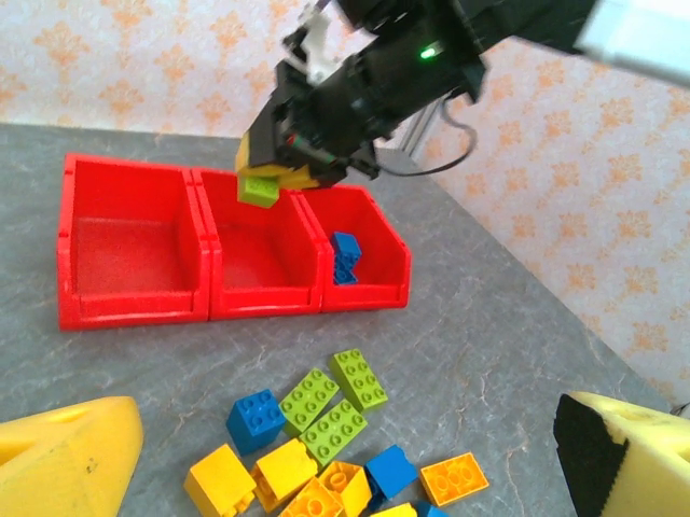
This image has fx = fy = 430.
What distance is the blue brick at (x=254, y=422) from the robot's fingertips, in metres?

0.263 m

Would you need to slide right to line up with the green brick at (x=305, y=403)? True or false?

False

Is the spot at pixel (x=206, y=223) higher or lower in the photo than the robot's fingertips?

Higher

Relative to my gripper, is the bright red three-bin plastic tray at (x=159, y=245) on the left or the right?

Left

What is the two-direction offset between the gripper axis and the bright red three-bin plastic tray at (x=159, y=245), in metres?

Left by 0.211 m, down by 0.122 m

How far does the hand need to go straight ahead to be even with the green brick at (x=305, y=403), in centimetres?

21.7 cm

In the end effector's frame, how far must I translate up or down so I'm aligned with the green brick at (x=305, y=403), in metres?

Down by 0.211 m

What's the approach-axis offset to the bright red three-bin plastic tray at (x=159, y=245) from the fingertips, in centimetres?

36.6 cm

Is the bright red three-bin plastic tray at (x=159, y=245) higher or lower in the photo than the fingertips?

Higher

